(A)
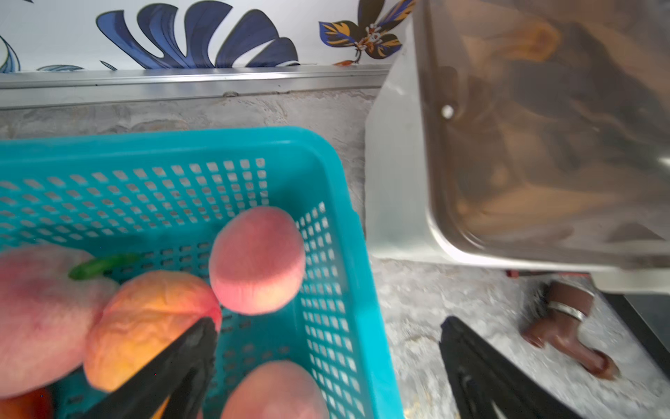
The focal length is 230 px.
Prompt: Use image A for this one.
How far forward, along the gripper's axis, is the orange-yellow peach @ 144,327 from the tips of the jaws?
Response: 1.2 in

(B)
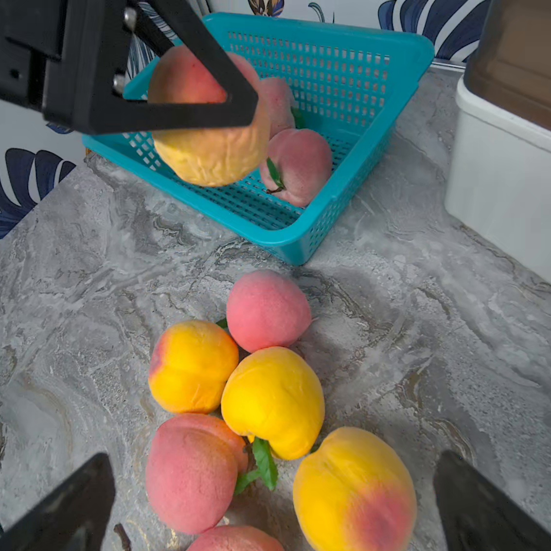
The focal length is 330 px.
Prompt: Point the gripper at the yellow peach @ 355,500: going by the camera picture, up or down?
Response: Down

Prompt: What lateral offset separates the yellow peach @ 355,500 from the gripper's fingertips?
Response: Right: 1.8 in

